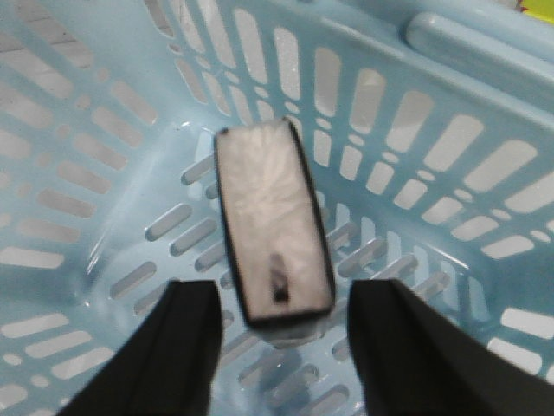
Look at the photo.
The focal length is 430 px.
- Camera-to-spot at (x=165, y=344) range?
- It's about 87 mm away.
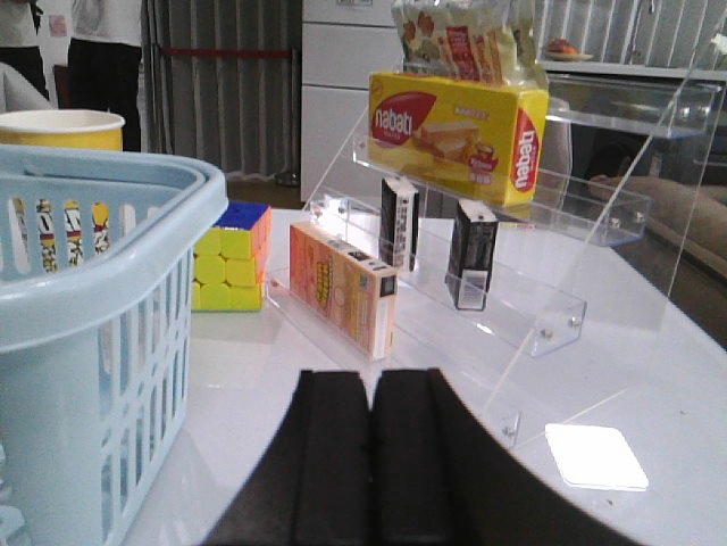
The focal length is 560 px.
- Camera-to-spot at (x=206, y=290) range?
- It's about 565 mm away.
